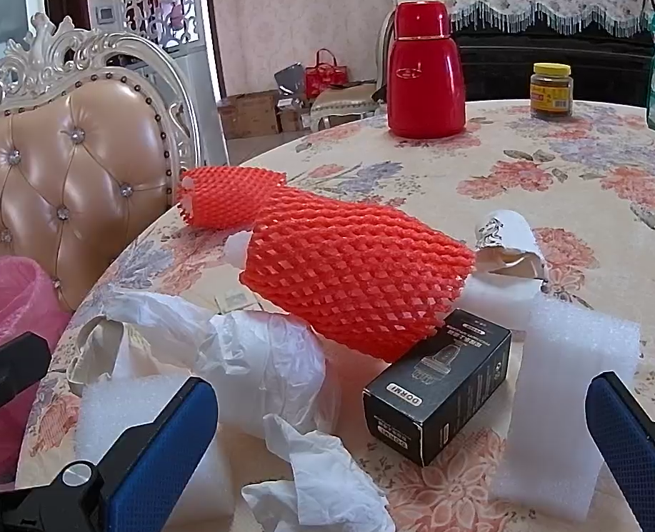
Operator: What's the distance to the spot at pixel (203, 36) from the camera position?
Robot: ~306.4 centimetres.
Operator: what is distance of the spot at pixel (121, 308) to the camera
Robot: ~21.3 centimetres.
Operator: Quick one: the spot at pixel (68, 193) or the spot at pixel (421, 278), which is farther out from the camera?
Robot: The spot at pixel (68, 193).
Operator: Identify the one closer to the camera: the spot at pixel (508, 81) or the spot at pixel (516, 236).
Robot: The spot at pixel (516, 236).
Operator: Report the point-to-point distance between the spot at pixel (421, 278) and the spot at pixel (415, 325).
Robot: ~2.6 centimetres.
